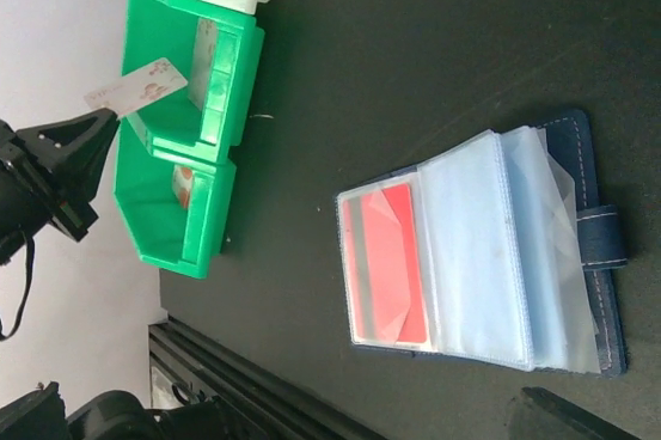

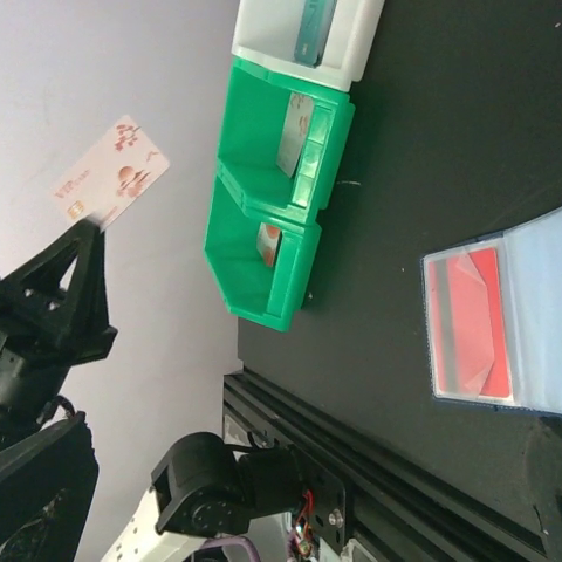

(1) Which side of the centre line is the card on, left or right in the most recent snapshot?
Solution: Left
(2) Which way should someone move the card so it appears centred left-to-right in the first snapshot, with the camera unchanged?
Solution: Right
